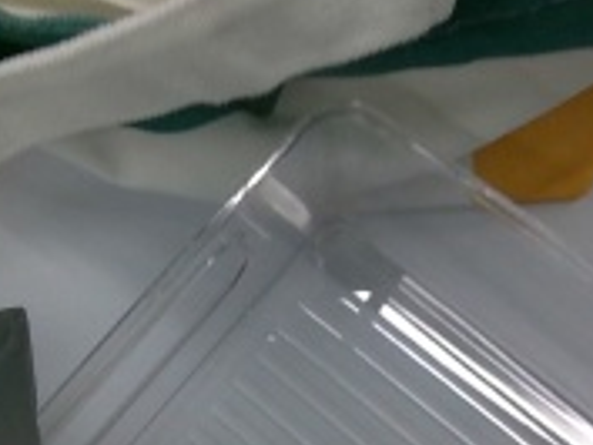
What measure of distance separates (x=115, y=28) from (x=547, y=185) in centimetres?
14.6

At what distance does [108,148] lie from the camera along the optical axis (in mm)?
198

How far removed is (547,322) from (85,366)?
141 millimetres

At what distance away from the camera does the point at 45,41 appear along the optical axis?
0.477 feet

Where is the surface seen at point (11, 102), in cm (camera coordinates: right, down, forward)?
(-5.9, -2.5, 15.2)

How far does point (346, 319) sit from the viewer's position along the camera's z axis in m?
0.218

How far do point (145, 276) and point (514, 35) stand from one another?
0.131m

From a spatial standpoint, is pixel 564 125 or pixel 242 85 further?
pixel 564 125

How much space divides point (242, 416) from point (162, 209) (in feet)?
0.231

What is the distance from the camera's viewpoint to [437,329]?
21.6cm

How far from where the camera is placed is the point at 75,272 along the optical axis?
22.8cm

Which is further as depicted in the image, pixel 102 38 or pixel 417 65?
pixel 417 65

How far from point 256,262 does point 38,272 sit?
0.070 metres

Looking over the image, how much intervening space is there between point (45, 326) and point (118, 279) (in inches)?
1.07

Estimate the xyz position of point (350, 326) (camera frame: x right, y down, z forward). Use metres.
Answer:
(0.016, 0.032, 0.218)

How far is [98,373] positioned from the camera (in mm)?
218

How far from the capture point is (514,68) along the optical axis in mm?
170

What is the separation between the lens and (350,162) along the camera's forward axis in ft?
0.745

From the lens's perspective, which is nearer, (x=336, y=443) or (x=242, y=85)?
(x=242, y=85)

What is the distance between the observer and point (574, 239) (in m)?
0.226

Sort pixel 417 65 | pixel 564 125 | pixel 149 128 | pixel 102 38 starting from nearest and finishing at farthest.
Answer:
pixel 102 38 → pixel 417 65 → pixel 149 128 → pixel 564 125

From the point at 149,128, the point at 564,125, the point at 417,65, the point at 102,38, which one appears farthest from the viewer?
the point at 564,125

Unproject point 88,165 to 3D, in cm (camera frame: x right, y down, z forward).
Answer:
(-5.7, -1.5, 20.2)
